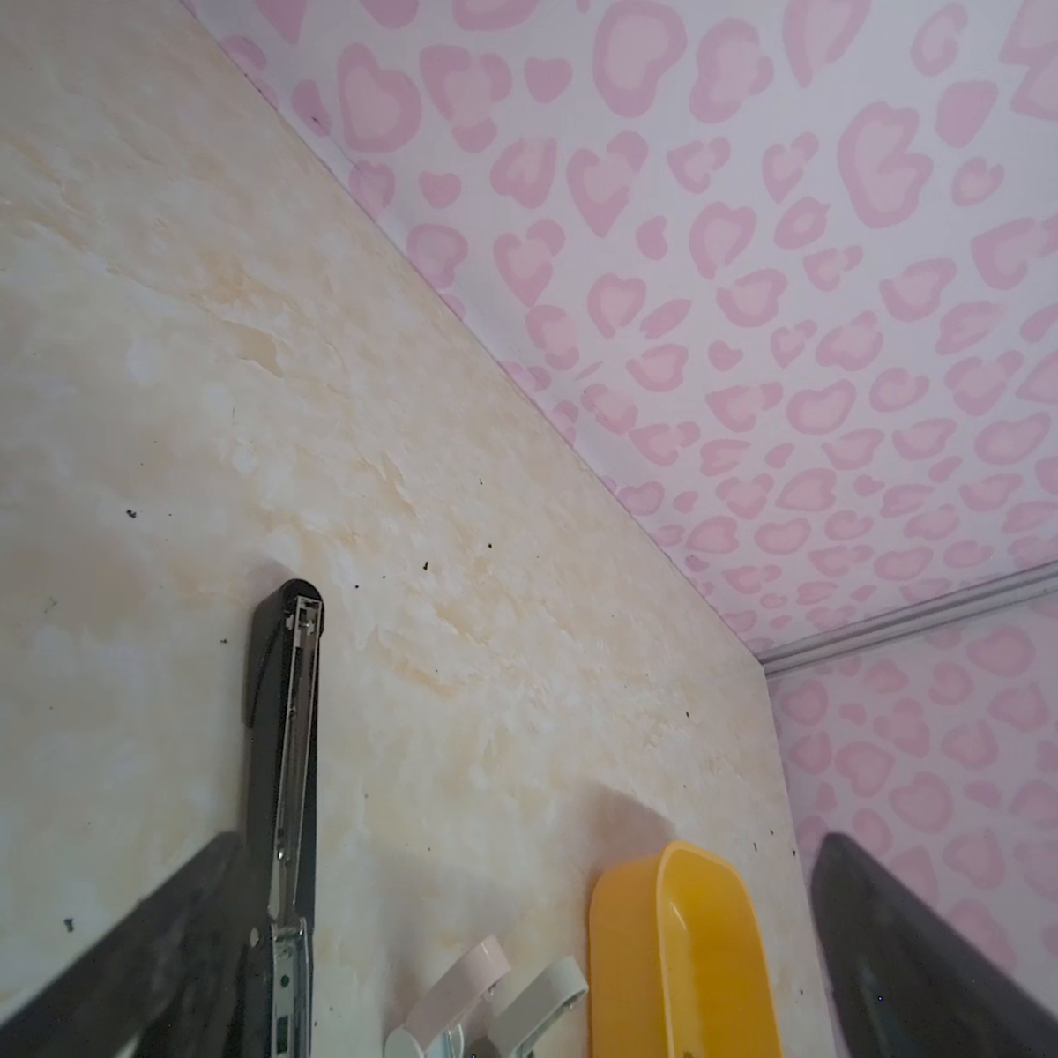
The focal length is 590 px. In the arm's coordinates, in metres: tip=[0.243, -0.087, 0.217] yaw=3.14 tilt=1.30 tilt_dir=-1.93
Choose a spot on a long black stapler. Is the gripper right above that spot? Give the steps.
Long black stapler: at (288, 733)
Where the gripper would land: (26, 957)
Error right in the image ≈ 0.058 m
Error up in the image ≈ 0.080 m
Image right, in the arm's axes = (cos(yaw), sin(yaw)) = (cos(3.14), sin(3.14)) = (-1.000, 0.002)
Image up, in the arm's axes = (-sin(yaw), cos(yaw)) = (-0.002, -1.000)
Move = error right · image right + error up · image up = 0.058 · (-1.000, 0.002) + 0.080 · (-0.002, -1.000) = (-0.058, -0.080) m
New position = tip + move = (0.243, -0.087) + (-0.058, -0.080) = (0.185, -0.167) m
Distance to move = √((-0.058)² + (-0.080)²) = 0.099 m
Lined up (within 0.02 m)? 0.099 ≥ 0.02, so no
